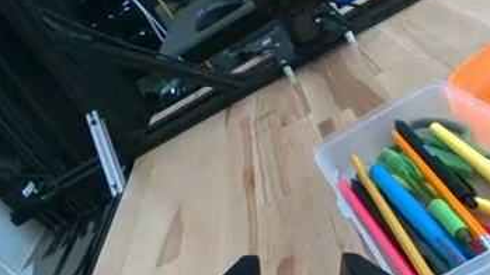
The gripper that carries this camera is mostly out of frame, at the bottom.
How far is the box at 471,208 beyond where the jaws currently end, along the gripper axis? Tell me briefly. The box at 471,208: 18.7 centimetres.
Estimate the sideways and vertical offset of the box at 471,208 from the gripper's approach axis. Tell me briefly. Shift 13.4 centimetres to the right and 6.0 centimetres down.
